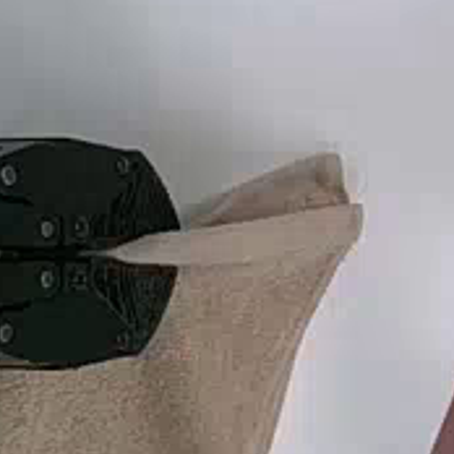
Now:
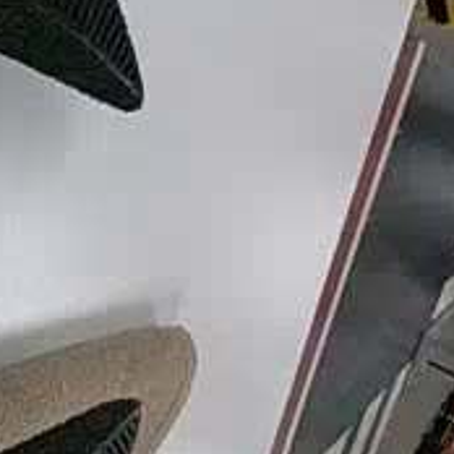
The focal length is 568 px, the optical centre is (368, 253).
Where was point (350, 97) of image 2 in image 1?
out of view
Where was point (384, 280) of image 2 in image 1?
out of view
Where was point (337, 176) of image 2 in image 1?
out of view
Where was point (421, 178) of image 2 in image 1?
out of view
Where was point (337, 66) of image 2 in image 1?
out of view
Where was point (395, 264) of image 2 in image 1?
out of view
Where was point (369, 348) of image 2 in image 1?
out of view
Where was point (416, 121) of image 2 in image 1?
out of view
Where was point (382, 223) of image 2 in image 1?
out of view
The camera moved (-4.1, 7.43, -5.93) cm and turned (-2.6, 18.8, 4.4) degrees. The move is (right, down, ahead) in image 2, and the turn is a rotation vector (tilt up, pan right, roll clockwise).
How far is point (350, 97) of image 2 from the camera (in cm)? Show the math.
Same point in image 1: out of view, so can't triangulate
Depth ≈ 45.4 cm
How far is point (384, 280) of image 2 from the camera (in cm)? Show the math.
Same point in image 1: out of view, so can't triangulate
Depth ≈ 429.5 cm
